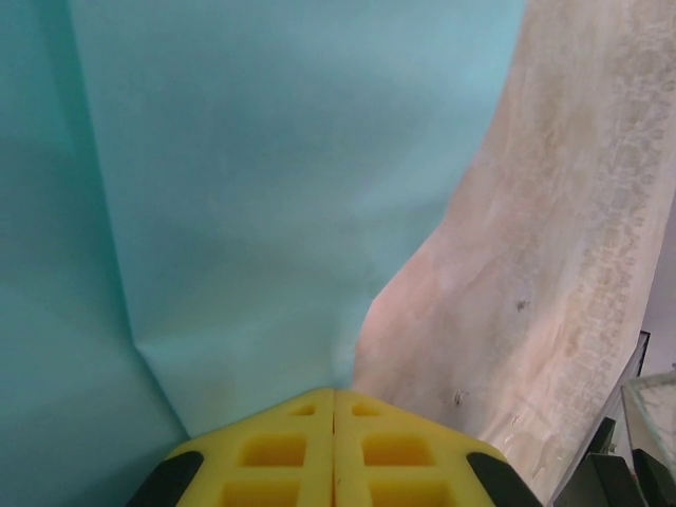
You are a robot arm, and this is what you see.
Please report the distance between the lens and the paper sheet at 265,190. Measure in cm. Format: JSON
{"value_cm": 7}

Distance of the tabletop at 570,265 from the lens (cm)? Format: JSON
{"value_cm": 22}

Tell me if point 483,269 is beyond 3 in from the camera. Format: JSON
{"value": true}

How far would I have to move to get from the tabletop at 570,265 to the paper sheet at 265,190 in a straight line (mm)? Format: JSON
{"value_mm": 203}

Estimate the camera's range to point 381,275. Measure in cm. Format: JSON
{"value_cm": 10}

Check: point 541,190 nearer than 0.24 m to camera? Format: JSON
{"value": true}

